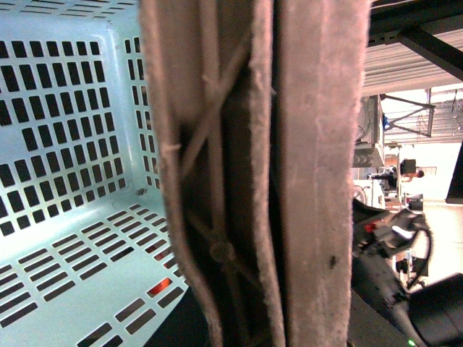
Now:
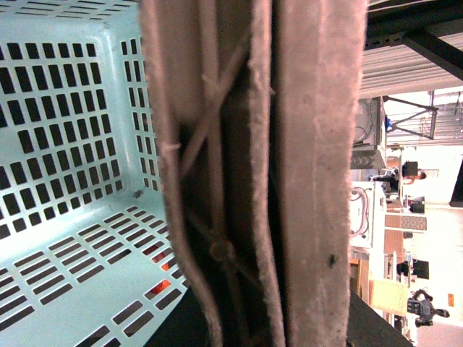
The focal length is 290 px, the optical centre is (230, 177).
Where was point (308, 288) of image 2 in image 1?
on the gripper
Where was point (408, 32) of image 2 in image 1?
[403, 30]
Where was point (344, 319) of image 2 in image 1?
on the gripper
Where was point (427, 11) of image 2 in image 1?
[422, 10]
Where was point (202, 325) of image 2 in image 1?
on the gripper
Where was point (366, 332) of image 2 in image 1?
on the gripper
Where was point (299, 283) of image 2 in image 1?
on the gripper
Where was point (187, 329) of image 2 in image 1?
on the gripper
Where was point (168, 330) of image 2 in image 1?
on the gripper
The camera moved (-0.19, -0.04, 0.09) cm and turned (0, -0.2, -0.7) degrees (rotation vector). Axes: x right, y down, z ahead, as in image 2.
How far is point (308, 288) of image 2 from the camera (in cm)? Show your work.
Same point in image 1: it moves with the camera, so can't triangulate
Depth ~ 5.3 cm
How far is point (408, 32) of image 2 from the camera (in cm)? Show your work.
Same point in image 1: (403, 30)
Lens distortion: small
Without the rotation = (403, 30) rotated by (0, 0.2, 0.7) degrees = (406, 32)
Shift in x = 406 - 408 = -2 px, too small to triangulate
Depth ~ 61.4 cm
